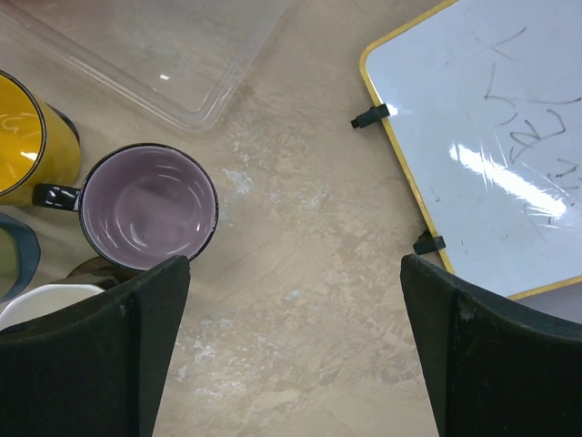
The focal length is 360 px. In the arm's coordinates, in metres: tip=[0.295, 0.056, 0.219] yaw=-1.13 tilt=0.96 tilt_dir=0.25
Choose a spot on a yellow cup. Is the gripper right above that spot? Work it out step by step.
Yellow cup: pixel (41, 163)
Going straight down, the gripper lands at: (241, 247)
Error right in the image ≈ -0.140 m
Error up in the image ≈ 0.058 m
Image right, in the arm's axes = (cos(yaw), sin(yaw)) = (cos(-1.13), sin(-1.13)) = (0.427, -0.904)
Image up, in the arm's axes = (-sin(yaw), cos(yaw)) = (0.904, 0.427)
Move = error right × image right + error up × image up = -0.140 × (0.427, -0.904) + 0.058 × (0.904, 0.427) = (-0.007, 0.151) m
New position = tip + move = (0.295, 0.056) + (-0.007, 0.151) = (0.288, 0.207) m
Distance to move = √((-0.007)² + 0.151²) = 0.151 m
Lined up (within 0.02 m)? 0.151 ≥ 0.02, so no
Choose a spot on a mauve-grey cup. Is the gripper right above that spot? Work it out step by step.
Mauve-grey cup: pixel (148, 200)
Going straight down, the gripper lands at: (241, 247)
Error right in the image ≈ -0.085 m
Error up in the image ≈ 0.043 m
Image right, in the arm's axes = (cos(yaw), sin(yaw)) = (cos(-1.13), sin(-1.13)) = (0.427, -0.904)
Image up, in the arm's axes = (-sin(yaw), cos(yaw)) = (0.904, 0.427)
Move = error right × image right + error up × image up = -0.085 × (0.427, -0.904) + 0.043 × (0.904, 0.427) = (0.003, 0.095) m
New position = tip + move = (0.295, 0.056) + (0.003, 0.095) = (0.298, 0.151) m
Distance to move = √(0.003² + 0.095²) = 0.095 m
Lined up (within 0.02 m)? 0.095 ≥ 0.02, so no
